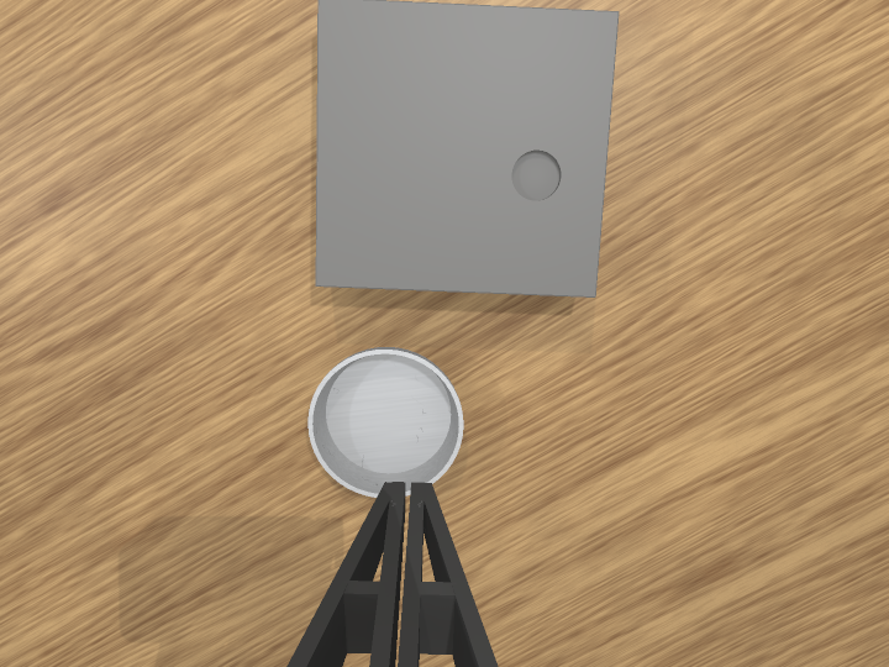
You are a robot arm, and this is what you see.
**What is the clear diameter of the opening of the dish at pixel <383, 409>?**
0.06 m

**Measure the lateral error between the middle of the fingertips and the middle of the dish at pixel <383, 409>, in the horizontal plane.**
0.04 m

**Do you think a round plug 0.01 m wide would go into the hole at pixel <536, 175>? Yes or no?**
yes

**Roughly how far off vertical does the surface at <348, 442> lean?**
90°

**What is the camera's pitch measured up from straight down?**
11°

